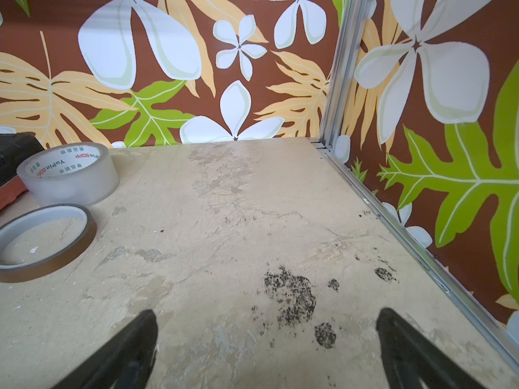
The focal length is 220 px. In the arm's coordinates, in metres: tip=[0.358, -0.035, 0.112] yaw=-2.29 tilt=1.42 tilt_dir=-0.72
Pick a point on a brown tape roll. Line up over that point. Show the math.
Brown tape roll: pixel (22, 272)
Going straight down, the gripper lands: below the picture
Error right in the picture ≈ -0.221 m
Error up in the picture ≈ 0.082 m
Picture right, in the arm's axes = (cos(yaw), sin(yaw)) = (cos(-2.29), sin(-2.29)) = (-0.659, -0.752)
Picture up, in the arm's axes = (-sin(yaw), cos(yaw)) = (0.752, -0.659)
Move = error right × picture right + error up × picture up = -0.221 × (-0.659, -0.752) + 0.082 × (0.752, -0.659) = (0.207, 0.112) m
Goal = tip + move = (0.358, -0.035) + (0.207, 0.112) = (0.565, 0.077) m
Length of the move = √(0.207² + 0.112²) = 0.235 m
Lined up to begin with (within 0.02 m)? 0.235 ≥ 0.02, so no
